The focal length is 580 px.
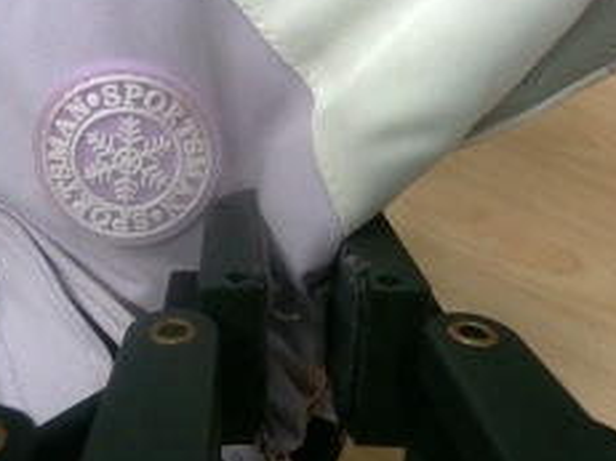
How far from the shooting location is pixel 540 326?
0.24 meters

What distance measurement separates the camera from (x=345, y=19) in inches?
3.29

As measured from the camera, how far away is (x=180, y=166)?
0.280 feet

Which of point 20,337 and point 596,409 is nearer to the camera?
point 20,337

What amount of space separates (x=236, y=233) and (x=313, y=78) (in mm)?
26

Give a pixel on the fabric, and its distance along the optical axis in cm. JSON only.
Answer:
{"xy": [294, 297], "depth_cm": 9.4}

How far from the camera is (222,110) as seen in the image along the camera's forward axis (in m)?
0.09

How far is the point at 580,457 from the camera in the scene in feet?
0.18

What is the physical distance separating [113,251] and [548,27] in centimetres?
7.2

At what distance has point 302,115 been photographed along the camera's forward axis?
0.288ft

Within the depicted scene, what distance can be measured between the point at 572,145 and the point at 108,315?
9.98 inches

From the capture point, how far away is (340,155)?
0.09 metres

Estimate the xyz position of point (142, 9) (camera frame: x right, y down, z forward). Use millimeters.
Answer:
(-23, -31, 77)

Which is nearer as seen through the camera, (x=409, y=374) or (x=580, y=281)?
(x=409, y=374)

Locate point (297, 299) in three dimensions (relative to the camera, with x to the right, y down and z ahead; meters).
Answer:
(-0.002, 0.011, 0.094)

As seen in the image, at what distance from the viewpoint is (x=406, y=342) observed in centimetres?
8.2

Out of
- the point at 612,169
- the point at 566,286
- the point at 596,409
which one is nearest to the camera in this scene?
the point at 596,409

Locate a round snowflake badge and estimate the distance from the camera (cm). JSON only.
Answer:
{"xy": [126, 158], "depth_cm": 8.3}

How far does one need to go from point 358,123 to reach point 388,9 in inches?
0.65
